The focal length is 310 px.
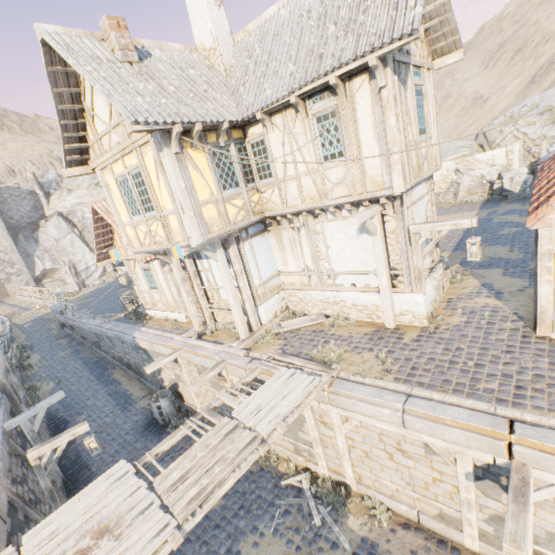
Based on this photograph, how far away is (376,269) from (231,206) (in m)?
4.74

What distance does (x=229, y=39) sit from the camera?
36.0 feet

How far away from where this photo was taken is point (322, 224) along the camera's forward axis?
33.8 feet

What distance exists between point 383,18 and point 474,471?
372 inches

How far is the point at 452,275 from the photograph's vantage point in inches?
481

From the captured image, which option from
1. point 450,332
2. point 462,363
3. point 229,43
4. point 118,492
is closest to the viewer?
point 118,492

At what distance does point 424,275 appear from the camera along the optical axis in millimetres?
10021

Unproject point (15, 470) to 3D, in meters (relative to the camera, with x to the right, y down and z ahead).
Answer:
(-7.99, 5.89, 8.96)

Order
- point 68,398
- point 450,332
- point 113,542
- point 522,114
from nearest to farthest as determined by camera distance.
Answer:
1. point 113,542
2. point 450,332
3. point 68,398
4. point 522,114

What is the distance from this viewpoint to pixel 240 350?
1017cm

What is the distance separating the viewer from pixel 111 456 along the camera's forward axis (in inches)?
468

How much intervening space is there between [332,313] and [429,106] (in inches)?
276

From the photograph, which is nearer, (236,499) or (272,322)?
(236,499)

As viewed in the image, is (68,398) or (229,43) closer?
(229,43)

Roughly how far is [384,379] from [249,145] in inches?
312

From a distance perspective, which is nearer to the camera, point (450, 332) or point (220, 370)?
point (450, 332)

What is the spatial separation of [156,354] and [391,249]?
417 inches

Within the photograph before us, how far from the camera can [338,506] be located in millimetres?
8161

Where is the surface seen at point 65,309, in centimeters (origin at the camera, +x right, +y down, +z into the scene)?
(-1429, 216, 2032)

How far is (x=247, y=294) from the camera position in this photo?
429 inches

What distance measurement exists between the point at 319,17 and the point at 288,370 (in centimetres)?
939

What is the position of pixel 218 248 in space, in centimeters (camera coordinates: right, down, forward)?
(-190, -90, 994)

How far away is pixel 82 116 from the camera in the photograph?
931cm
